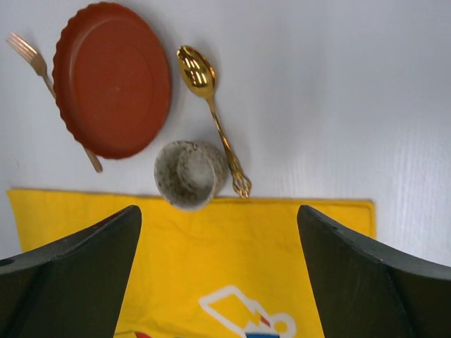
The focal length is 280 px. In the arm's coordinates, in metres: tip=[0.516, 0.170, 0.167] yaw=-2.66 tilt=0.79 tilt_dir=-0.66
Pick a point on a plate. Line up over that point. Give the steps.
Plate: at (111, 74)
Spot straight below the gripper: (274, 169)
Gap right in the image ~ -0.198 m
Gap up in the image ~ 0.101 m
Image right, in the arm's axes = (cos(yaw), sin(yaw)) = (cos(-2.66), sin(-2.66)) = (-0.886, -0.463)
Image up, in the arm's axes = (-sin(yaw), cos(yaw)) = (0.463, -0.886)
Move = gap right * image right + gap up * image up = -0.198 * (-0.886, -0.463) + 0.101 * (0.463, -0.886) = (0.222, 0.002) m
New position = tip + move = (0.516, 0.170) + (0.222, 0.002) = (0.738, 0.172) m
Length of the move = sqrt(0.222**2 + 0.002**2) = 0.222 m
Lined up already (within 0.02 m)? 0.222 >= 0.02, so no
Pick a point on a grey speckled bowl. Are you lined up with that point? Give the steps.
Grey speckled bowl: at (192, 170)
Spot straight below the gripper: (274, 169)
Gap right in the image ~ -0.093 m
Gap up in the image ~ -0.008 m
Image right, in the arm's axes = (cos(yaw), sin(yaw)) = (cos(-2.66), sin(-2.66)) = (-0.886, -0.463)
Image up, in the arm's axes = (-sin(yaw), cos(yaw)) = (0.463, -0.886)
Move = gap right * image right + gap up * image up = -0.093 * (-0.886, -0.463) + (-0.008) * (0.463, -0.886) = (0.079, 0.050) m
New position = tip + move = (0.516, 0.170) + (0.079, 0.050) = (0.595, 0.220) m
Length of the move = sqrt(0.079**2 + 0.050**2) = 0.093 m
Lined up (within 0.02 m)? 0.093 >= 0.02, so no
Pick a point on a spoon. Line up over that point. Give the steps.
Spoon: at (196, 70)
Spot straight below the gripper: (274, 169)
Gap right in the image ~ -0.074 m
Gap up in the image ~ 0.095 m
Image right, in the arm's axes = (cos(yaw), sin(yaw)) = (cos(-2.66), sin(-2.66)) = (-0.886, -0.463)
Image up, in the arm's axes = (-sin(yaw), cos(yaw)) = (0.463, -0.886)
Move = gap right * image right + gap up * image up = -0.074 * (-0.886, -0.463) + 0.095 * (0.463, -0.886) = (0.110, -0.050) m
New position = tip + move = (0.516, 0.170) + (0.110, -0.050) = (0.626, 0.120) m
Length of the move = sqrt(0.110**2 + (-0.050)**2) = 0.121 m
Lined up already (within 0.02 m)? 0.121 >= 0.02, so no
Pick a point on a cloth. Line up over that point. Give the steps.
Cloth: at (220, 270)
Spot straight below the gripper: (274, 169)
Gap right in the image ~ -0.061 m
Gap up in the image ~ -0.127 m
Image right, in the arm's axes = (cos(yaw), sin(yaw)) = (cos(-2.66), sin(-2.66)) = (-0.886, -0.463)
Image up, in the arm's axes = (-sin(yaw), cos(yaw)) = (0.463, -0.886)
Move = gap right * image right + gap up * image up = -0.061 * (-0.886, -0.463) + (-0.127) * (0.463, -0.886) = (-0.005, 0.141) m
New position = tip + move = (0.516, 0.170) + (-0.005, 0.141) = (0.511, 0.311) m
Length of the move = sqrt((-0.005)**2 + 0.141**2) = 0.141 m
Lined up already (within 0.02 m)? 0.141 >= 0.02, so no
